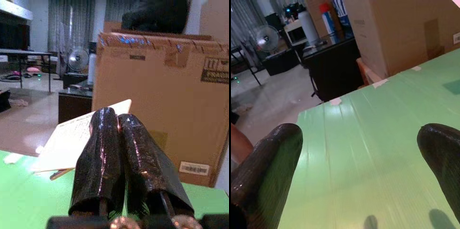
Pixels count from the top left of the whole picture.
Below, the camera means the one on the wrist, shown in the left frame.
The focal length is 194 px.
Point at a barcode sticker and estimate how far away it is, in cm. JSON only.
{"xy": [193, 168], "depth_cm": 47.2}
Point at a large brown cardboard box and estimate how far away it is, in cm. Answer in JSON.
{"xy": [163, 100], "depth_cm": 44.1}
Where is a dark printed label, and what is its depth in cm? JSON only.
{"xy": [221, 71], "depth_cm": 40.5}
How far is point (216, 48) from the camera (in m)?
0.397
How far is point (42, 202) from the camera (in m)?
0.347
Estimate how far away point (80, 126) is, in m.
0.158
